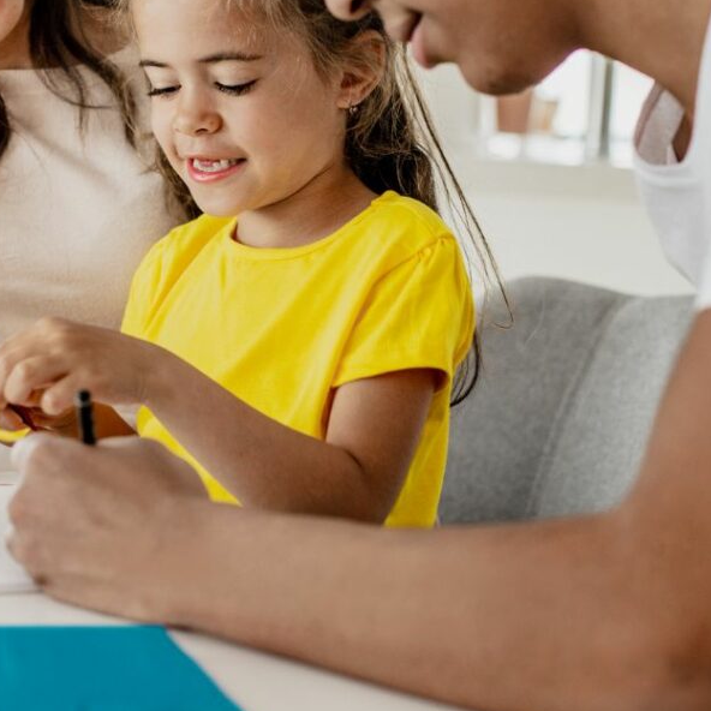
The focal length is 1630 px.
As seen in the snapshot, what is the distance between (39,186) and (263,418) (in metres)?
0.78

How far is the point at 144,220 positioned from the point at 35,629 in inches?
40.2

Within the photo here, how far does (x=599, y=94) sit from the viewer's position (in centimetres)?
383

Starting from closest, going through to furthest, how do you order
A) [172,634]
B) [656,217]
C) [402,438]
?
[172,634] → [656,217] → [402,438]

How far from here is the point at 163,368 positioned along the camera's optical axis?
1079mm

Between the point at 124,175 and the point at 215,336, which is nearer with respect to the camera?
the point at 215,336

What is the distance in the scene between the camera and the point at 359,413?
1.23 m

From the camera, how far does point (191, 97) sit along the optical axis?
4.39 ft

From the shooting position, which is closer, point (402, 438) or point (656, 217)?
point (656, 217)

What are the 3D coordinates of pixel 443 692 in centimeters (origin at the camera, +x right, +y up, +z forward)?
(4, -15, 72)

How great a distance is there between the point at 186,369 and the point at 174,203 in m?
0.69

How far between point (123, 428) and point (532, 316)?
2.18 feet

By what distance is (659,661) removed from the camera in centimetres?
66

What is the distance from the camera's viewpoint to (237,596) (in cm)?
77

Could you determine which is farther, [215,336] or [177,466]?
[215,336]

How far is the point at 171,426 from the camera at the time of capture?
109cm

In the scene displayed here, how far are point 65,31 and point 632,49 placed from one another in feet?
3.55

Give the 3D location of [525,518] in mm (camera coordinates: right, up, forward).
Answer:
(198, -190, 1911)

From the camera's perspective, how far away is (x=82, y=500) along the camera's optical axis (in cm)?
85

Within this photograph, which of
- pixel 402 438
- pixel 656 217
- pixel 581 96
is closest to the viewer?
pixel 656 217

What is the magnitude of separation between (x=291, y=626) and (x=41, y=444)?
213 mm

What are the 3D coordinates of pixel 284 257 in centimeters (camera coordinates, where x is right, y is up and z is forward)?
(-6, 8, 139)

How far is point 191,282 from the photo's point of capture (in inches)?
58.5
